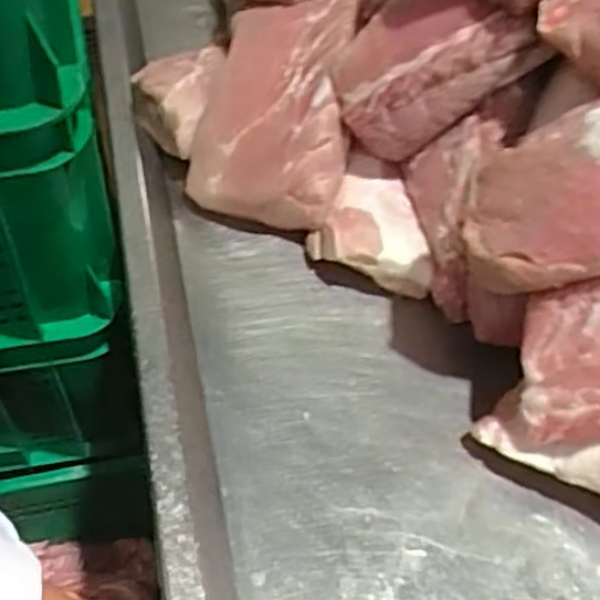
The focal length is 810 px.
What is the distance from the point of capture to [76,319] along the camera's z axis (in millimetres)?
752

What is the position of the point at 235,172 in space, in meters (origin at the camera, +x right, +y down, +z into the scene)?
(-0.058, -0.112, 0.729)

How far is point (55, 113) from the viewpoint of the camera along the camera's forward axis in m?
0.552

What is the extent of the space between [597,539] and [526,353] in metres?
0.150

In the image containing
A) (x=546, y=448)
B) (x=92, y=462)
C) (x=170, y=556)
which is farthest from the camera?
(x=92, y=462)

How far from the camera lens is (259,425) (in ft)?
2.080

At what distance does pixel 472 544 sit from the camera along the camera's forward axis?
59.7cm

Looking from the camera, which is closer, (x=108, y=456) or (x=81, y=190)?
(x=81, y=190)

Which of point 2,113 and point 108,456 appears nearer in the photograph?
point 2,113

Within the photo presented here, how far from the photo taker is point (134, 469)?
94.7 cm

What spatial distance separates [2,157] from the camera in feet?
1.821

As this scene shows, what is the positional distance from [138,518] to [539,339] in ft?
2.083

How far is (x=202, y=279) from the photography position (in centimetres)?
72.6

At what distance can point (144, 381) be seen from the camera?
627mm

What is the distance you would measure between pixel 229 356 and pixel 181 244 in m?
0.138

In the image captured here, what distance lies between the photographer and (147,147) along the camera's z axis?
82.8cm

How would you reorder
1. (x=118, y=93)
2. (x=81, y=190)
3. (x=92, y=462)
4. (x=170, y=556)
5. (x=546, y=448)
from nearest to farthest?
(x=170, y=556)
(x=546, y=448)
(x=81, y=190)
(x=118, y=93)
(x=92, y=462)

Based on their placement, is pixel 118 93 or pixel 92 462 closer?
pixel 118 93

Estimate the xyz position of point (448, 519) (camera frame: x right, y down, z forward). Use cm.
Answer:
(10.9, 16.3, 60.8)

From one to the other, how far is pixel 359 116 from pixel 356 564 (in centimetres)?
37.0

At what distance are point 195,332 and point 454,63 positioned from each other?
0.302 m

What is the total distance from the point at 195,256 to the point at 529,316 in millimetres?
298

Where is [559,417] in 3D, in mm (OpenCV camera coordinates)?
(180, 83, 587)
